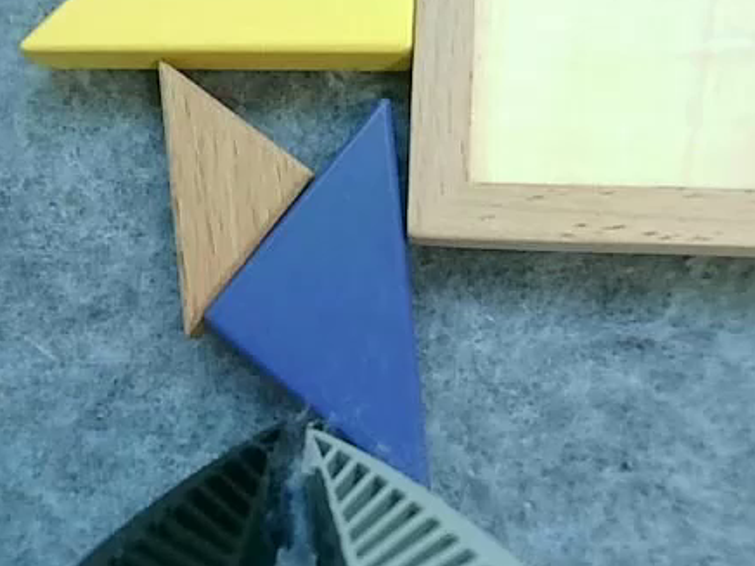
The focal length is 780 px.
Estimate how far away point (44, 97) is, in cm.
14.3
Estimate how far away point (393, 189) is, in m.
0.13
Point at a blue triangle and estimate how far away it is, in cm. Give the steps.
Location: (317, 307)
Edges: (206, 311), (409, 291)
Size in pixels = √((409 - 206)² + (311 - 291)²) = 204 px
Real size ≈ 3.3 cm
Distance = focal length · real size / size in pixels = 780 · 3.3 / 204 = 12.6 cm
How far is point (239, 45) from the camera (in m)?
0.13
